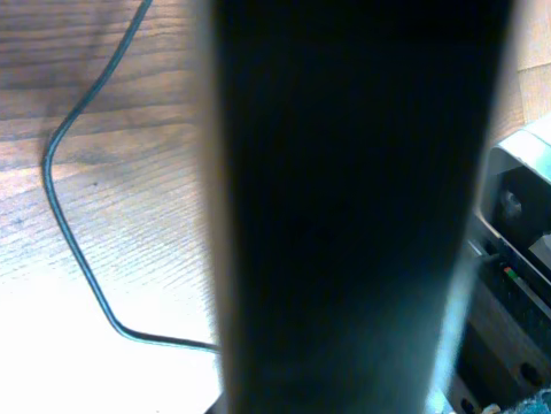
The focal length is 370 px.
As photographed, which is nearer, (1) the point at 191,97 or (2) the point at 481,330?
(2) the point at 481,330

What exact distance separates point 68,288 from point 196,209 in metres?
0.102

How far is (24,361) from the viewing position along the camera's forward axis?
0.245 meters

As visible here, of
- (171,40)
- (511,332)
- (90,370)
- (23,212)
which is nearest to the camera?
(511,332)

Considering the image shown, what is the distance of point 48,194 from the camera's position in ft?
0.815

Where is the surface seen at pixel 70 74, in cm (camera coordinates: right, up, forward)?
(-13.3, 8.7, 25.5)

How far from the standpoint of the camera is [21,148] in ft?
0.791

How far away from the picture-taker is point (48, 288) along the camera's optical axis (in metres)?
0.251

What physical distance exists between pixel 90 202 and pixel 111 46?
109 millimetres

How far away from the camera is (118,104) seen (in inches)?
10.73

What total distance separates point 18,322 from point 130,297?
0.213ft

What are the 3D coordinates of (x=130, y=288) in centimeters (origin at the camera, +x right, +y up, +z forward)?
(-10.4, -5.9, 27.9)

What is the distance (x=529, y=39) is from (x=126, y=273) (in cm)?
77.5

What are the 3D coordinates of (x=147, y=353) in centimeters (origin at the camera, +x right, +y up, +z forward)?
(-9.5, -11.0, 28.8)

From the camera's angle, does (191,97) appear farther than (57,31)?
Yes

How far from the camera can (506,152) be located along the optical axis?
0.331 feet

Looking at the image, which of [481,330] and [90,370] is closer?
[481,330]

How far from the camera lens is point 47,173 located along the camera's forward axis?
0.808 ft

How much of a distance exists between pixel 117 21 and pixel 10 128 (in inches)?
3.99

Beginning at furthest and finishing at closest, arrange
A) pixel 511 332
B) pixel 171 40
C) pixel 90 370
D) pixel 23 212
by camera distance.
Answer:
pixel 171 40 → pixel 90 370 → pixel 23 212 → pixel 511 332

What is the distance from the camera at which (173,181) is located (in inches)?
11.67

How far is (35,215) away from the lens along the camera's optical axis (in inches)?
9.67

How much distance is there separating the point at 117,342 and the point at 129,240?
72mm
